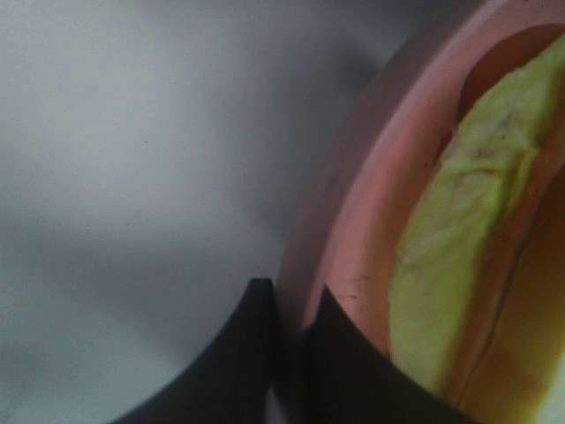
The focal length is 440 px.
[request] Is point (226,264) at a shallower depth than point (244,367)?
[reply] No
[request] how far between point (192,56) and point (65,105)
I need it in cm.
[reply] 5.7 centimeters
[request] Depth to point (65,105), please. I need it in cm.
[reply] 17.7 centimeters
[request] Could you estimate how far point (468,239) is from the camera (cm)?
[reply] 13.2 centimeters
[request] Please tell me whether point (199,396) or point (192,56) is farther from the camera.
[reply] Point (192,56)
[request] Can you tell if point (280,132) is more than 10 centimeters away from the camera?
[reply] Yes
